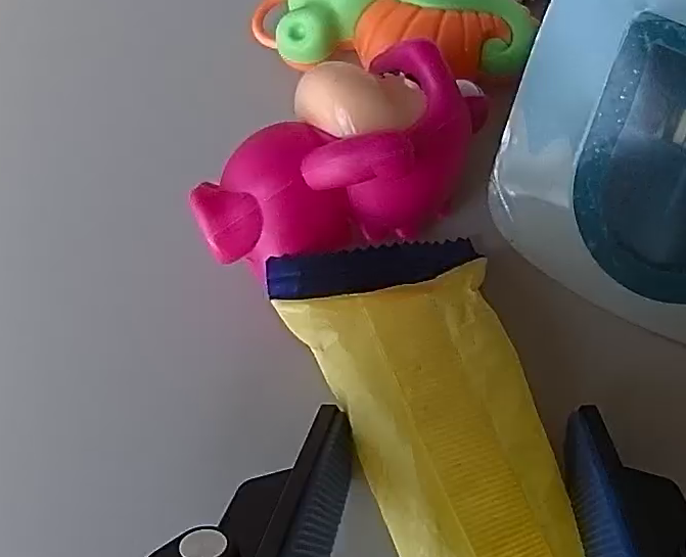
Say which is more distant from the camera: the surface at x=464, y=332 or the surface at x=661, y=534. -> Looks like the surface at x=464, y=332.
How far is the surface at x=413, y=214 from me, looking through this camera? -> The surface at x=413, y=214 sits about 13.2 cm away.
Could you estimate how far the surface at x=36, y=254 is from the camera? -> 16.5 cm or so.
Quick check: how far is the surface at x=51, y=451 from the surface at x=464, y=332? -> It's about 10.1 cm.
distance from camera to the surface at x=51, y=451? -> Approximately 13.7 cm.
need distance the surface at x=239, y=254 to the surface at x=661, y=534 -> Roughly 9.1 cm.
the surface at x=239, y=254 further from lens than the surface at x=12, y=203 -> no
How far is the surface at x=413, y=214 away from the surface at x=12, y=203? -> The distance is about 12.7 cm.
